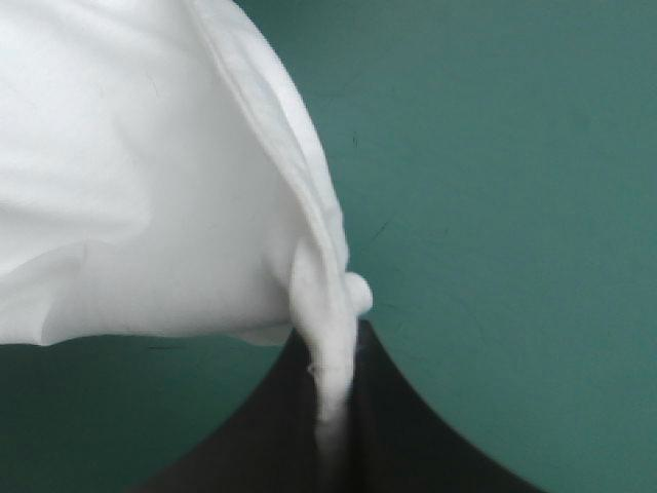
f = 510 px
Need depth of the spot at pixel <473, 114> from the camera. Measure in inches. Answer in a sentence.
Measured from the camera, the spot at pixel <473, 114> is 11.8 in away.
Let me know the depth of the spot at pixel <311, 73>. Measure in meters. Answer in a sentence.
From the viewpoint of this photo, the spot at pixel <311, 73> is 0.297 m away.
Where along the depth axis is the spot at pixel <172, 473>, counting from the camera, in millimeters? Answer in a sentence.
Along the camera's viewing axis, the spot at pixel <172, 473> is 62 mm out.
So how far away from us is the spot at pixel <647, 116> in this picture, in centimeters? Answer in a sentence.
Along the camera's viewing axis, the spot at pixel <647, 116> is 30.1 cm out.
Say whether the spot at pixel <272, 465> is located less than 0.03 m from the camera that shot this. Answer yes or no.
No
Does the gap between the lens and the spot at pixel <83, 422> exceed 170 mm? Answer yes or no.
Yes
